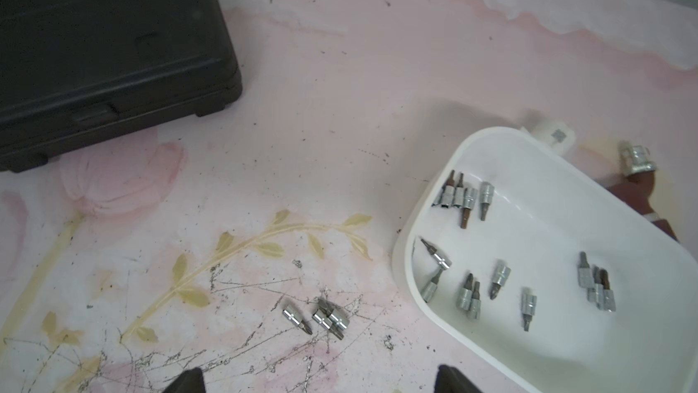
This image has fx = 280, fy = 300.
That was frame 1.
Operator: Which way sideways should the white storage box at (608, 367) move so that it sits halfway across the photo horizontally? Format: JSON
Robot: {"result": "left"}
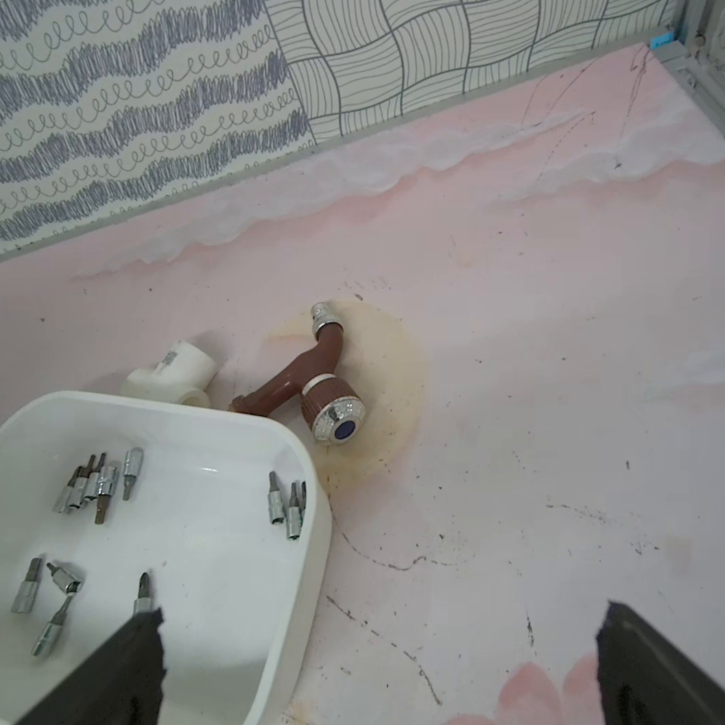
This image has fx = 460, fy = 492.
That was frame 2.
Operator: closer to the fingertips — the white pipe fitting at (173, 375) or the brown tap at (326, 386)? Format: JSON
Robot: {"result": "brown tap"}
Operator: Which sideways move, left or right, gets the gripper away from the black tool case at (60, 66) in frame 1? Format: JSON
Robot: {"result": "right"}
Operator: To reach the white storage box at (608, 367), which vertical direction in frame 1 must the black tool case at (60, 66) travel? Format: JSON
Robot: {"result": "down"}
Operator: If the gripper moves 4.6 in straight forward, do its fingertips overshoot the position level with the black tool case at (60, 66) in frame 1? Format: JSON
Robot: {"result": false}
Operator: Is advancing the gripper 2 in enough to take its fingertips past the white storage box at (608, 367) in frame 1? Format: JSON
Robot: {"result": false}
